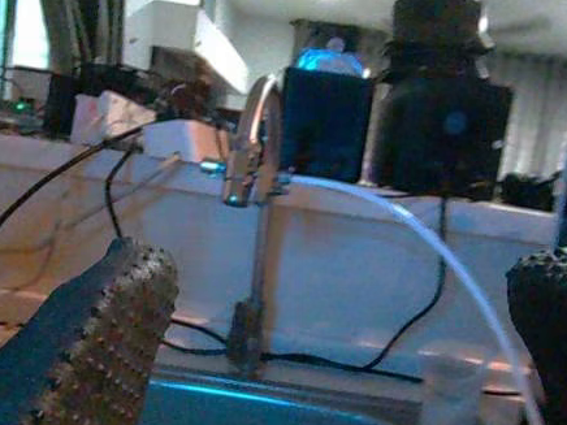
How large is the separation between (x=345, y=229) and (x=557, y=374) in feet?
1.737

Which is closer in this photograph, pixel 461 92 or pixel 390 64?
pixel 461 92

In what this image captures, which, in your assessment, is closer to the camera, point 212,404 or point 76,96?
point 212,404

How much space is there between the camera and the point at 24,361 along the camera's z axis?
0.208 feet

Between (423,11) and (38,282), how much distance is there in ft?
2.073

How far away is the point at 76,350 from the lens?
0.213 feet

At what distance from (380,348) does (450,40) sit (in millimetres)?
433

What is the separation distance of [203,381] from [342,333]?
0.174 m

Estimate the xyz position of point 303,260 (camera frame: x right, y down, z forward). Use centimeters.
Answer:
(2.3, 5.7, 62.3)

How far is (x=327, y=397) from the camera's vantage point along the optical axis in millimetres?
574

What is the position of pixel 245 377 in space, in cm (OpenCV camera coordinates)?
(-4.4, 18.8, 59.4)

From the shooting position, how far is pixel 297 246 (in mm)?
621

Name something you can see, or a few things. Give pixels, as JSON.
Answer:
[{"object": "clear hose", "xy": [470, 285]}]

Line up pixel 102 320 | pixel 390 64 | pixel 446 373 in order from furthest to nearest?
pixel 390 64
pixel 446 373
pixel 102 320

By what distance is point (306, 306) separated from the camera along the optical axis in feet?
2.083

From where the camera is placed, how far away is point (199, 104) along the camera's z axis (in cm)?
66.6

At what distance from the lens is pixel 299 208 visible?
0.614m

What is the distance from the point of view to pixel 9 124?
667mm
